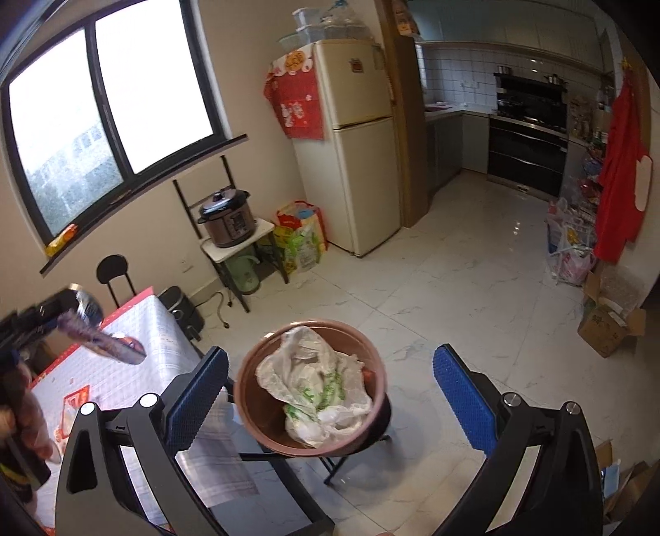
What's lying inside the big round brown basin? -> A whitish plastic bag
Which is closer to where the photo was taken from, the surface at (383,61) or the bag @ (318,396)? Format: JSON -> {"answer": "bag @ (318,396)"}
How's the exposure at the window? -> Very bright, mostly blown out
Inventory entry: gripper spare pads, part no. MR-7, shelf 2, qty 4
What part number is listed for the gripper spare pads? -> The part number listed is MR-7.
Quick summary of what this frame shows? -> A wide-angle view of a home with a kitchen beyond an opening, a fridge, a cloth-covered table and a brown basin holding a plastic bag, with black gripper jaws in the foreground.
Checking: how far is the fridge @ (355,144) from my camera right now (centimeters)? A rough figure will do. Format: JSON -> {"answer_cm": 125}
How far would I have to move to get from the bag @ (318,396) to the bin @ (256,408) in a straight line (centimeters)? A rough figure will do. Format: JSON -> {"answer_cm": 12}
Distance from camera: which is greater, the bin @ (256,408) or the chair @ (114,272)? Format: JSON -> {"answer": "chair"}
